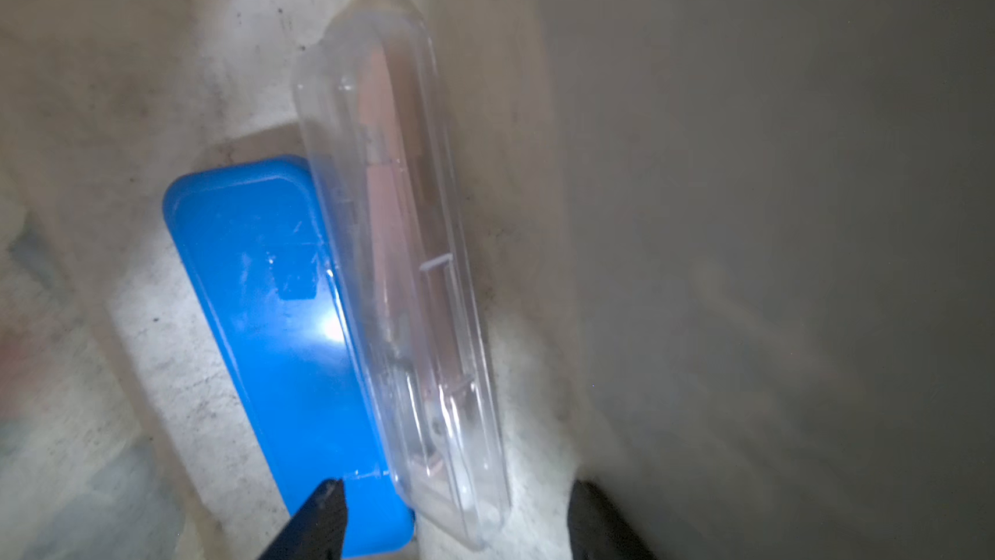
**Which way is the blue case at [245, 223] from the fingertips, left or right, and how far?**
0.065 m left.

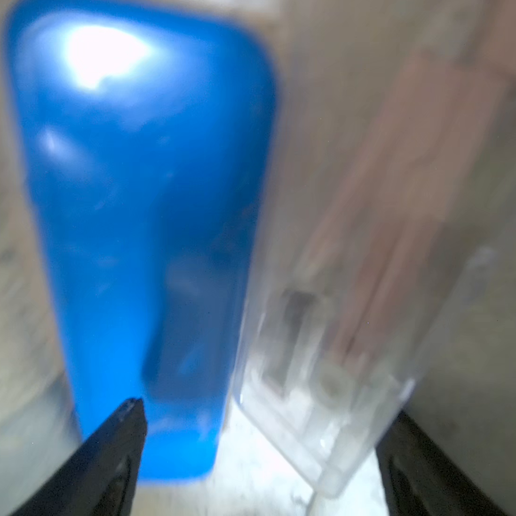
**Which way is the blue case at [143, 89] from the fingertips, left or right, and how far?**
0.027 m left.

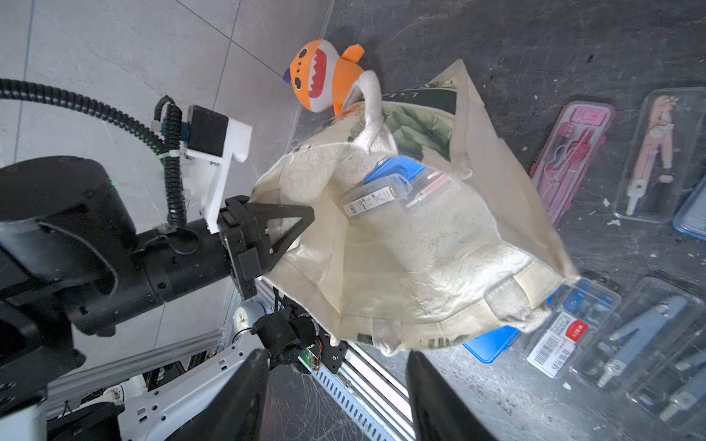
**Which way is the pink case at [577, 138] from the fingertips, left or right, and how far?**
0.308 m right.

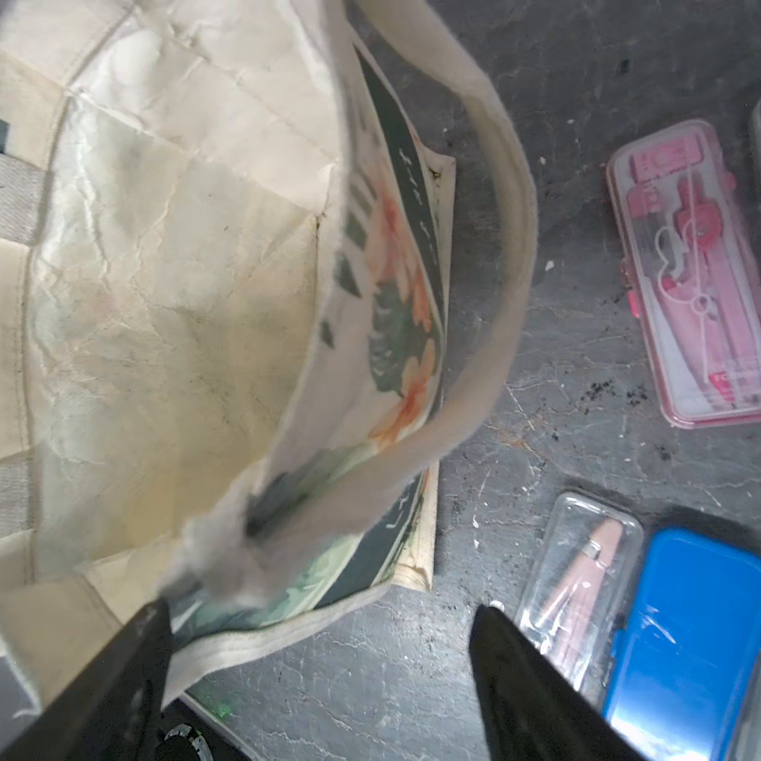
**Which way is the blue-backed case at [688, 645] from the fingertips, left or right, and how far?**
0.188 m right.

